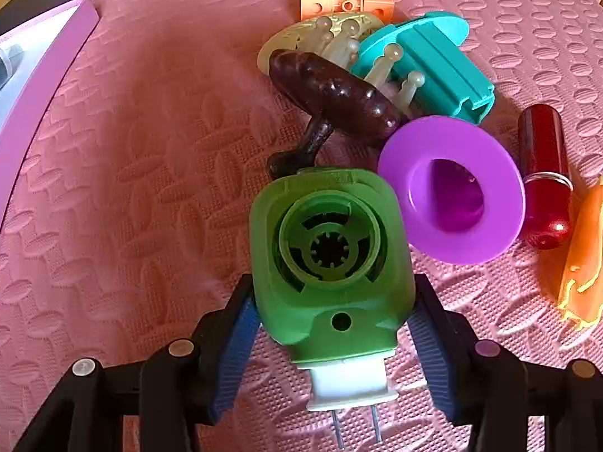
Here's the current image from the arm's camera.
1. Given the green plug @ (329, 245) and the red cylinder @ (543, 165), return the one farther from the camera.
The red cylinder
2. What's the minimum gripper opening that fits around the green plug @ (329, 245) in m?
About 0.046m
